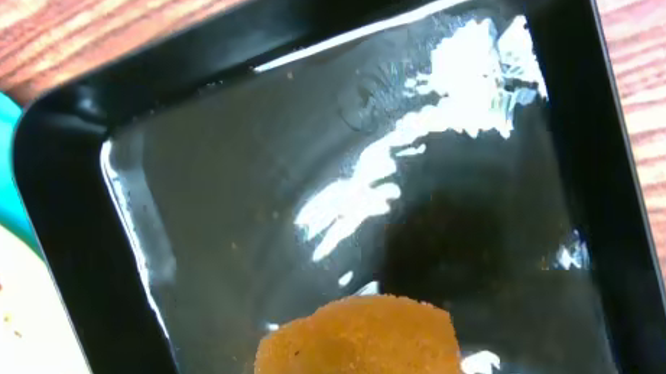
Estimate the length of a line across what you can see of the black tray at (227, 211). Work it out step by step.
Actual size ≈ 19.9 cm
Edge pixels: (45, 251), (652, 251)
Size in the image = 652 - 45 = 607 px
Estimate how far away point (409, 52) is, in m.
0.166
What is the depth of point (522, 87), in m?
0.161
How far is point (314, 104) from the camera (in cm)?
17.5
